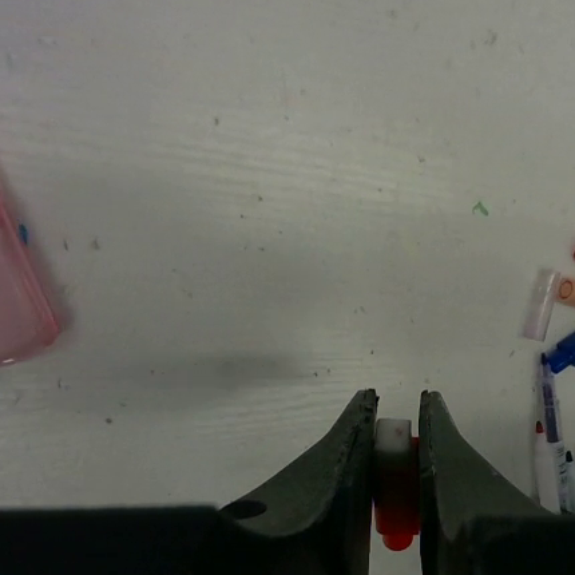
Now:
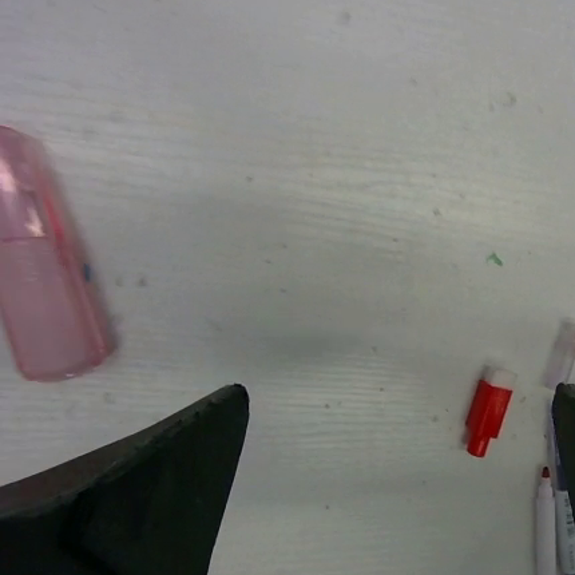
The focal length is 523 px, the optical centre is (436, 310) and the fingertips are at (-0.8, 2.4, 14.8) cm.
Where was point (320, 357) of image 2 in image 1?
[305, 321]
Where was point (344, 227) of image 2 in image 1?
[325, 177]
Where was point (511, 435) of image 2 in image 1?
[501, 390]
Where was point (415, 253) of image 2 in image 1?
[400, 203]
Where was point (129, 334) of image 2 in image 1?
[83, 306]
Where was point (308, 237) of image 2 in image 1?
[285, 188]
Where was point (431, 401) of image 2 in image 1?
[422, 362]
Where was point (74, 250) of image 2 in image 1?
[7, 208]
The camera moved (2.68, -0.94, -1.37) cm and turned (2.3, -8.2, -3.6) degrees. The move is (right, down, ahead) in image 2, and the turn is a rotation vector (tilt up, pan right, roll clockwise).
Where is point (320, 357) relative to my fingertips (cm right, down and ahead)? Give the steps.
In image 1: (305, 321)
Lens distortion: small
Corrected for the turn = (305, 321) rotated by (-2.3, 8.2, 3.6) degrees = (381, 336)
Disparity in x = 381 − 320 = 61 px
Pixels from centre = 381 − 436 = -55 px
Depth = (focal length × move right − pixels from centre × move ahead) ÷ disparity = (523 × 2.68 − (-55) × (-1.37)) ÷ 61 = (1401.64 − 75.35) ÷ 61 = 1326.29 ÷ 61 = 21.7 cm
Right of the camera = (x − centre x) × depth ÷ focal length = (320 − 436) × 21.7 ÷ 523 = -4.8 cm
Down from the camera = (y − centre y) × depth ÷ focal length = (357 − 310) × 21.7 ÷ 523 = 2.0 cm
From the fingertips = (right, down, depth) − fingertips = (-4.8, 2.0, 21.7) − (-0.8, 2.4, 14.8) = (-4.0, -0.4, 6.9) cm
Would closing now pinch that exact spot? no
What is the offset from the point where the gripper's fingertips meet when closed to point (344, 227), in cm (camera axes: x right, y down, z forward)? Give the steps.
In image 1: (325, 177)
Lens distortion: small
Corrected for the turn = (325, 177) rotated by (-2.3, 8.2, 3.6) degrees = (410, 197)
Disparity in x = 410 − 344 = 66 px
Pixels from centre = 410 − 436 = -26 px
Depth = (focal length × move right − pixels from centre × move ahead) ÷ disparity = (523 × 2.68 − (-26) × (-1.37)) ÷ 66 = (1401.64 − 35.62) ÷ 66 = 1366.02 ÷ 66 = 20.7 cm
Right of the camera = (x − centre x) × depth ÷ focal length = (344 − 436) × 20.7 ÷ 523 = -3.6 cm
Down from the camera = (y − centre y) × depth ÷ focal length = (227 − 310) × 20.7 ÷ 523 = -3.3 cm
From the fingertips = (right, down, depth) − fingertips = (-3.6, -3.3, 20.7) − (-0.8, 2.4, 14.8) = (-2.8, -5.7, 5.9) cm
Would closing now pinch that exact spot? no
